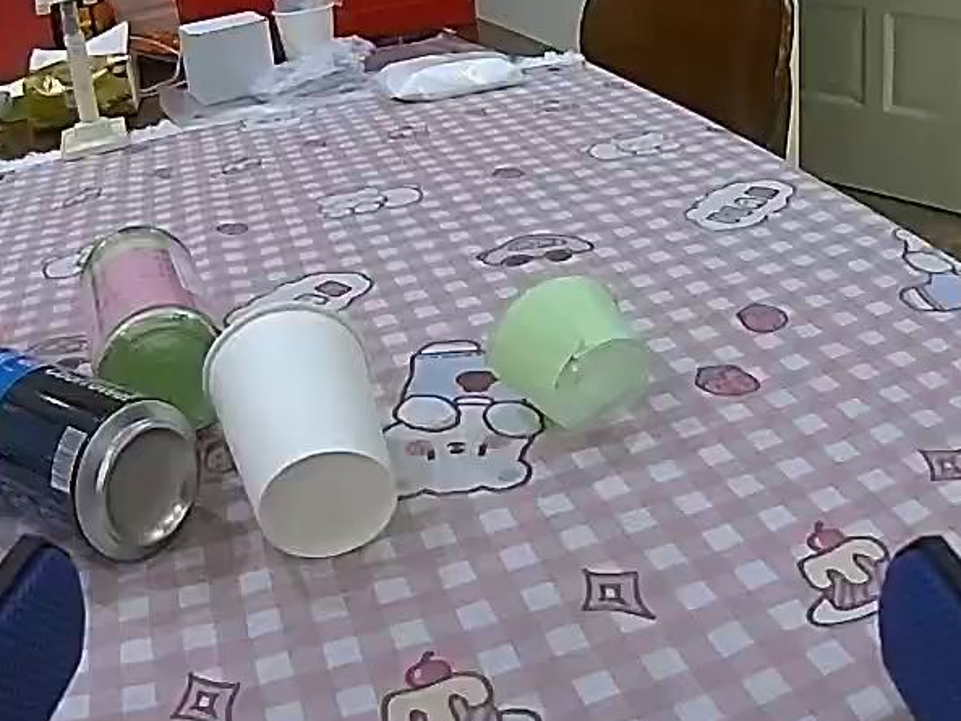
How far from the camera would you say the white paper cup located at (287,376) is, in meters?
0.377m.
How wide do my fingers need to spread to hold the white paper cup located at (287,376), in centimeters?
5.9cm.
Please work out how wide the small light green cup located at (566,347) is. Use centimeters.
5.4cm.
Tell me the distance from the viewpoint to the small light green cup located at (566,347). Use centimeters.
40.7cm.
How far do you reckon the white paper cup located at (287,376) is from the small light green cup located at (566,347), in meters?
0.113m.
